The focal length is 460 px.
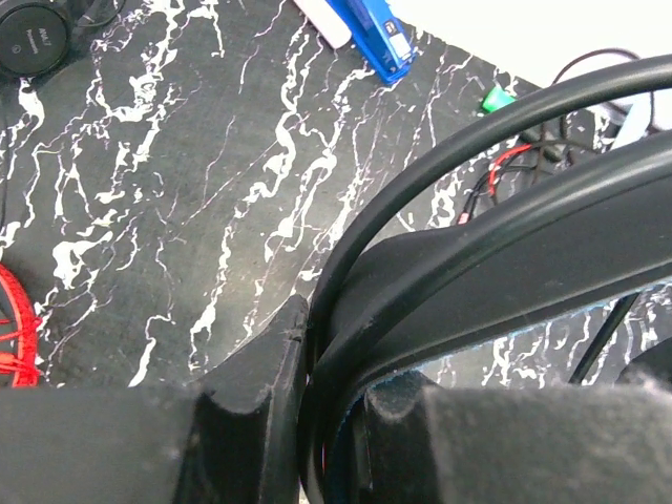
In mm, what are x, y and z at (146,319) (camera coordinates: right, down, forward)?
(-164, 59, 389)

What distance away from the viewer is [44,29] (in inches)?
14.20

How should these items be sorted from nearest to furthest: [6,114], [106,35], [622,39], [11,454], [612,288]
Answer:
[11,454] < [612,288] < [6,114] < [106,35] < [622,39]

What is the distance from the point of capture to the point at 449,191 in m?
0.466

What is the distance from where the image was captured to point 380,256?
0.111m

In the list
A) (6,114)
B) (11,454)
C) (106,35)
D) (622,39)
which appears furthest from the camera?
(622,39)

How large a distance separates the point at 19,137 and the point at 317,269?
0.283 m

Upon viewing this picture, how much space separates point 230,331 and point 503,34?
16.29 inches

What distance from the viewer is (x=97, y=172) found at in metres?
0.394

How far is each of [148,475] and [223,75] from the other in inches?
17.68

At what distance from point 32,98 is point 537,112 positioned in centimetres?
44.1

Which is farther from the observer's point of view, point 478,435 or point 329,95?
point 329,95

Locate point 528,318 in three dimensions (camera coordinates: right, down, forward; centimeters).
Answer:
(3.3, 1.1, 7.8)

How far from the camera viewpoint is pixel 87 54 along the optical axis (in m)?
0.404

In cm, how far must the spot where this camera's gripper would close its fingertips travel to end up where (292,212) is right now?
28.6

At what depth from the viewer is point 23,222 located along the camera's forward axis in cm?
37.6

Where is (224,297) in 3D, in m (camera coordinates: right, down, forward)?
(-0.100, 0.041, 0.405)

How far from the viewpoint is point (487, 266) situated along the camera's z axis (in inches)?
3.37

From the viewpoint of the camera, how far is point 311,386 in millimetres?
94

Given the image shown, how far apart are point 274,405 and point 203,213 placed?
14.43 inches

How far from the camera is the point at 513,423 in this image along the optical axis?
0.032 meters

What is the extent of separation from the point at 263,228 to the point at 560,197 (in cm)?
35.9

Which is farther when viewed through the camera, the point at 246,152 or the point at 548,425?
the point at 246,152

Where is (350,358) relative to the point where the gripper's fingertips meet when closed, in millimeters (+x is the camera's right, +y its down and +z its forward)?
(7, 2, -61)

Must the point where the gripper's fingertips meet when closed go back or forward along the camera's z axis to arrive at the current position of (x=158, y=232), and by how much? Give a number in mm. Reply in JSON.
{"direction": "forward", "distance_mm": 250}

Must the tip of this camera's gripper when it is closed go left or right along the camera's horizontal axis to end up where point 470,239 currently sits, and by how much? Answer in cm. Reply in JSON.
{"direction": "right", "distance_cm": 2.8}

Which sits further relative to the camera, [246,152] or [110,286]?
[246,152]
